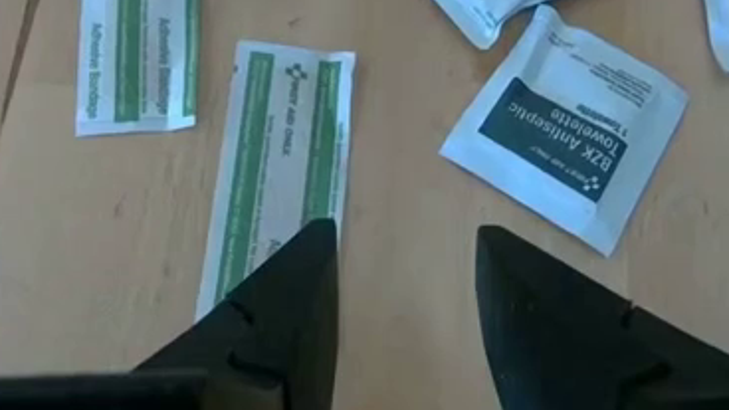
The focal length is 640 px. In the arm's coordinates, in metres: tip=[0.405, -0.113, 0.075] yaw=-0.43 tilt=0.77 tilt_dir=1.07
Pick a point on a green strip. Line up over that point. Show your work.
Green strip: pixel (252, 139)
Going straight down, the gripper lands at: (382, 307)
Gap right in the image ≈ -0.036 m
Gap up in the image ≈ 0.044 m
Image right, in the arm's axes = (cos(yaw), sin(yaw)) = (cos(-0.43), sin(-0.43)) = (0.909, -0.417)
Image up, in the arm's axes = (-sin(yaw), cos(yaw)) = (0.417, 0.909)
Move = gap right × image right + gap up × image up = -0.036 × (0.909, -0.417) + 0.044 × (0.417, 0.909) = (-0.014, 0.055) m
Target = tip + move = (0.405, -0.113) + (-0.014, 0.055) = (0.391, -0.058) m
Distance to move = √((-0.014)² + 0.055²) = 0.057 m
Already lined up (within 0.02 m)? 0.057 ≥ 0.02, so no
